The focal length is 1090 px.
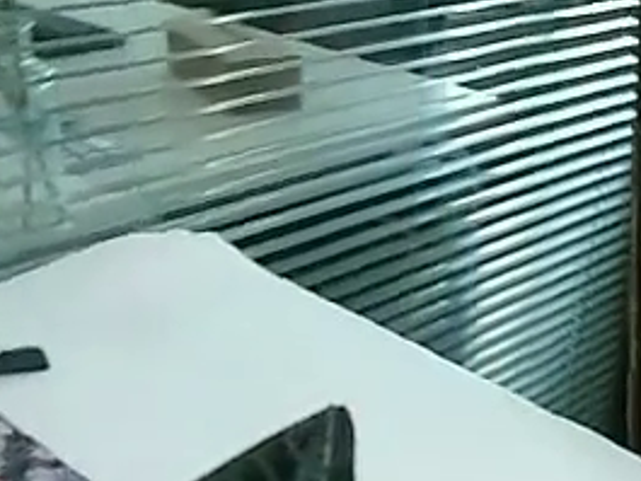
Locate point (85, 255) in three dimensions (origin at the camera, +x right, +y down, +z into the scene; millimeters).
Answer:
(-163, 10, 780)

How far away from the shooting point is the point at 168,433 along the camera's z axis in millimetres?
590

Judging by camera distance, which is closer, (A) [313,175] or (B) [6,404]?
(B) [6,404]

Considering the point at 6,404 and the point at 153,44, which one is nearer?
the point at 6,404

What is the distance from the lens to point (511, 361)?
3.873ft

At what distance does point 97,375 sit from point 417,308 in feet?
1.555

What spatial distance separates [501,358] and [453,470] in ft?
2.048

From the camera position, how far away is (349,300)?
1001 millimetres

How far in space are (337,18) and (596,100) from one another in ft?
1.223

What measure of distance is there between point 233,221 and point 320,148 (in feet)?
0.328

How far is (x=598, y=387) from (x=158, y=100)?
2.355 feet

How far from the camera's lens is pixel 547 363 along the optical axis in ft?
4.004

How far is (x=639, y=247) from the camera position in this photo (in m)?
1.110

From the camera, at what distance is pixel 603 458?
56.3 cm

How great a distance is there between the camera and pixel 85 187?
79.3 cm

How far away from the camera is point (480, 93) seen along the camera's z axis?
1026mm

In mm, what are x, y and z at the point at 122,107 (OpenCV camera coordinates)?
(-140, -94, 794)

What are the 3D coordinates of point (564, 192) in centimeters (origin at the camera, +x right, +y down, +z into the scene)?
(26.2, -5.2, 115.2)

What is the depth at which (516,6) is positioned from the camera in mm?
1018

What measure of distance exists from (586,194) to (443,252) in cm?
21.4
